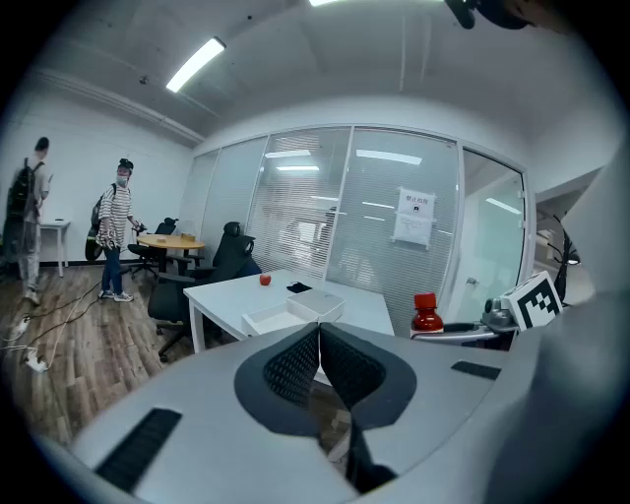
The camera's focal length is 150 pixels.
**Question:** How far would I have to move to get from the box at pixel (x=285, y=316) to the surface at (x=329, y=281) in a straight line?
[A] 0.8 m [B] 0.4 m
**Answer:** A

**Question:** Give me the range from the camera to the box at pixel (x=285, y=316).
[A] 0.6 m [B] 2.3 m [C] 1.2 m [D] 0.3 m
**Answer:** A

**Question:** What depth would a depth sensor at the camera report for the surface at (x=216, y=181)?
[A] 0.9 m [B] 0.4 m [C] 1.9 m
**Answer:** C

**Question:** I'm trying to figure out how much farther back the surface at (x=283, y=251) is than the surface at (x=428, y=271). Any idea?
[A] 0.4 m [B] 0.2 m [C] 0.3 m [D] 0.1 m
**Answer:** A

**Question:** What's the camera depth reading for the surface at (x=329, y=281)?
[A] 1.4 m [B] 2.0 m
**Answer:** A

